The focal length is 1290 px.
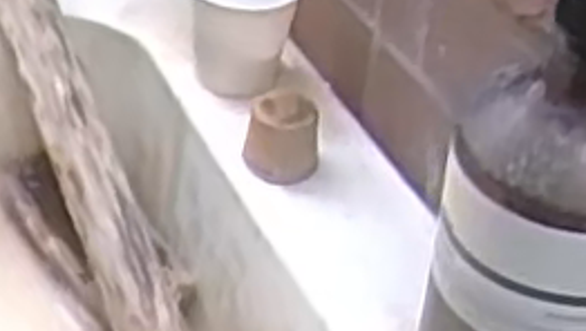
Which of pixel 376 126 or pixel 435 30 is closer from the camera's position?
pixel 435 30

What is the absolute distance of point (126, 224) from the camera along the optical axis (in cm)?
65.5

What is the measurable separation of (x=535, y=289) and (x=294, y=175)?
0.748ft

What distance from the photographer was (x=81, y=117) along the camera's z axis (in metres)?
0.668

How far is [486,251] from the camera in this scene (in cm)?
43.9

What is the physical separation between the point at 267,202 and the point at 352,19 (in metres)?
0.114

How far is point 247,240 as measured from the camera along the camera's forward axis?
632mm

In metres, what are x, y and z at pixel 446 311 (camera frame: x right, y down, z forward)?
(0.056, 0.054, 0.485)

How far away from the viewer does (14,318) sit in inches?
28.19

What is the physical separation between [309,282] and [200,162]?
4.03 inches

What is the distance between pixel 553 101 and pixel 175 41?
1.123 feet

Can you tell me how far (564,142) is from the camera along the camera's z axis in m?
0.418

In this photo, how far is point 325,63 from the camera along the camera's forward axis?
0.713 metres

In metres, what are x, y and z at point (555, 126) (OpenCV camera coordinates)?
(0.082, -0.012, 0.420)

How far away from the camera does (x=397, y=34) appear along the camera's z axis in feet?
2.100

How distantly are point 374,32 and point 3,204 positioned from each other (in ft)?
0.822

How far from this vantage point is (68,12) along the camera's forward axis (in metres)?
0.746

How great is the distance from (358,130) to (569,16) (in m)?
0.274

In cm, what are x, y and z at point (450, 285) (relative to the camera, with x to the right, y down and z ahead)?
(5.6, 4.3, 46.9)
